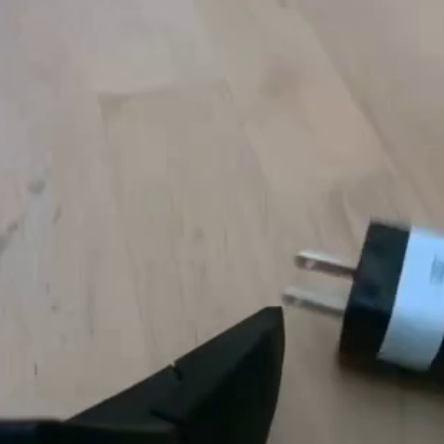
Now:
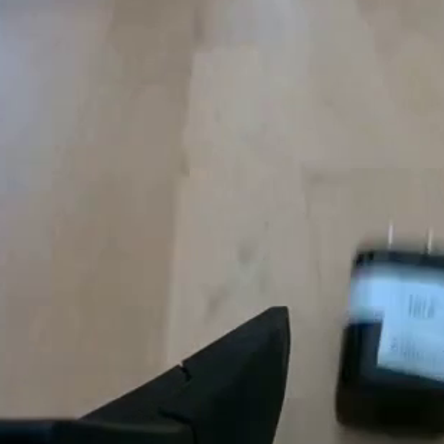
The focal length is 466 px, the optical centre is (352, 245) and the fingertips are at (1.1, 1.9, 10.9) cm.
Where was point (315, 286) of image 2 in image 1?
[119, 214]
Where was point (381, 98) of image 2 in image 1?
[184, 12]
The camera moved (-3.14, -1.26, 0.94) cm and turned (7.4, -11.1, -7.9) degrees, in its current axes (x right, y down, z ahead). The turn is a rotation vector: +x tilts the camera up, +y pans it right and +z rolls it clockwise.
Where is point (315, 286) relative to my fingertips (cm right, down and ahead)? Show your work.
Same point in image 1: (119, 214)
Lens distortion: small
Without the rotation = (119, 214) rotated by (-7.4, 11.1, 7.9) degrees = (225, 251)
Shift in x = 225 - 315 = -90 px
Pixels from centre = 225 - 352 = -127 px
Depth = (focal length * move right - pixels from centre * move ahead) / shift = (466 * (-3.14) - (-127) * 0.94) / (-90) = (-1463.24 - (-119.38)) / (-90) = -1343.86 / (-90) = 14.9 cm
Right of the camera = (x - centre x) * depth / focal length = (315 - 352) * 14.9 / 466 = -1.2 cm
Down from the camera = (y - centre y) * depth / focal length = (286 - 245) * 14.9 / 466 = 1.3 cm
Offset = (right, down, depth) - fingertips = (-1.2, 1.3, 14.9) - (1.1, 1.9, 10.9) = (-2.3, -0.6, 4.0) cm
Would the fingertips close on that exact spot? no
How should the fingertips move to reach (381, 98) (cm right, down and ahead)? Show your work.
Same point in image 1: (184, 12)
Lens distortion: small
Without the rotation = (184, 12) rotated by (-7.4, 11.1, 7.9) degrees = (312, 78)
Shift in x = 312 - 381 = -69 px
Pixels from centre = 312 - 352 = -40 px
Depth = (focal length * move right - pixels from centre * move ahead) / shift = (466 * (-3.14) - (-40) * 0.94) / (-69) = (-1463.24 - (-37.6)) / (-69) = -1425.64 / (-69) = 20.7 cm
Right of the camera = (x - centre x) * depth / focal length = (381 - 352) * 20.7 / 466 = 1.3 cm
Down from the camera = (y - centre y) * depth / focal length = (98 - 245) * 20.7 / 466 = -6.5 cm
Offset = (right, down, depth) - fingertips = (1.3, -6.5, 20.7) - (1.1, 1.9, 10.9) = (0.2, -8.4, 9.8) cm
Would the fingertips close on that exact spot? no
